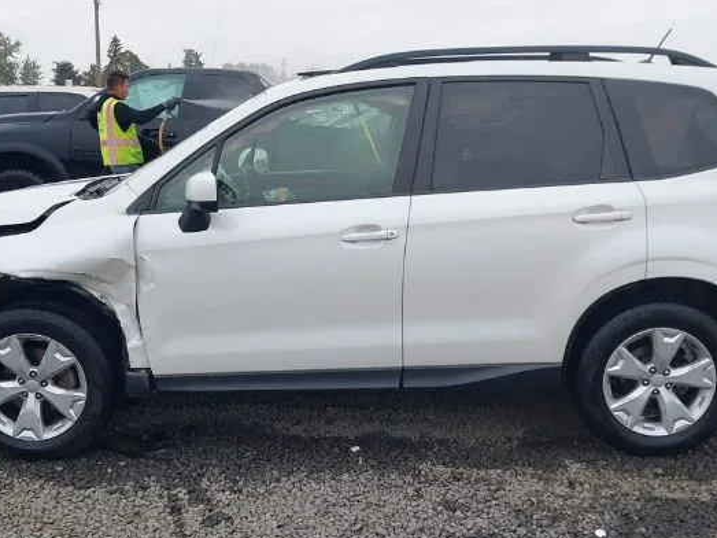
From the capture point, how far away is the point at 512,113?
388 cm

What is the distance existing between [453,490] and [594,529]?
1.96ft

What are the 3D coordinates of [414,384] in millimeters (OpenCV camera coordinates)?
(252, 519, 3850)

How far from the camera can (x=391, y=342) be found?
379 cm

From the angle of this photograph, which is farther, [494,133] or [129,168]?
[129,168]

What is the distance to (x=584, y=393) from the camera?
3.82m

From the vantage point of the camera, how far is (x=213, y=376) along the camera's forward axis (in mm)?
3821

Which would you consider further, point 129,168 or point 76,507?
point 129,168

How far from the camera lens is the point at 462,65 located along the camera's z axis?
3972 mm

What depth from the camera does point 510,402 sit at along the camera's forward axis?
182 inches

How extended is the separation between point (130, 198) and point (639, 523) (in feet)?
8.31

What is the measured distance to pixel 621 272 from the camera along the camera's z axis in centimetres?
373

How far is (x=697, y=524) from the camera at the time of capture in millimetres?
3346

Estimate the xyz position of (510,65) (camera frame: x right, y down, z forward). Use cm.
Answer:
(71, -95, 398)

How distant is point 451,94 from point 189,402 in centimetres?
215

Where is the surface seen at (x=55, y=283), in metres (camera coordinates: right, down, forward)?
(-1.36, 0.06, 3.81)

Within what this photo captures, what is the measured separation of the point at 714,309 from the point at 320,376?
5.99 ft

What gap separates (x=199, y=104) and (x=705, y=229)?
676 centimetres

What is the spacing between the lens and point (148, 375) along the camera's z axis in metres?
3.81

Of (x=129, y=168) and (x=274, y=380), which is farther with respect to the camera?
(x=129, y=168)

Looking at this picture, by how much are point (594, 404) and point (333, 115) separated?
1.75m
